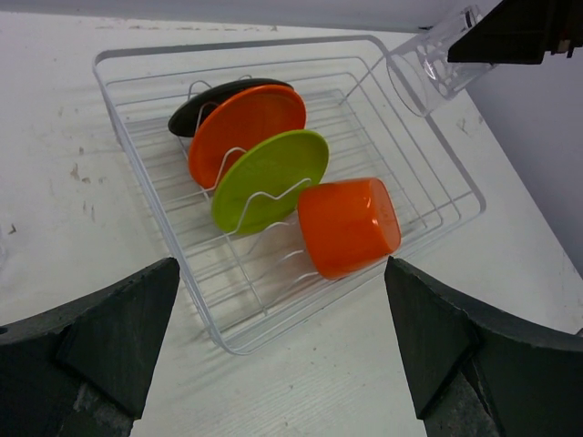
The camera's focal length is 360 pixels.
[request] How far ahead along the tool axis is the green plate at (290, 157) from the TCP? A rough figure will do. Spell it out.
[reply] Twenty-one centimetres.
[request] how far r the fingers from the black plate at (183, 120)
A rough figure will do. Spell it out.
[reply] Twenty-eight centimetres.
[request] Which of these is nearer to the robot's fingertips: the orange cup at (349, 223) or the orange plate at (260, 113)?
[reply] The orange cup.
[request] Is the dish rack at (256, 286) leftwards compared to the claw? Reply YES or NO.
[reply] YES.
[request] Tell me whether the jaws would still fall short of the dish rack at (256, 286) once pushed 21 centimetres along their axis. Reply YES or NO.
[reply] NO.
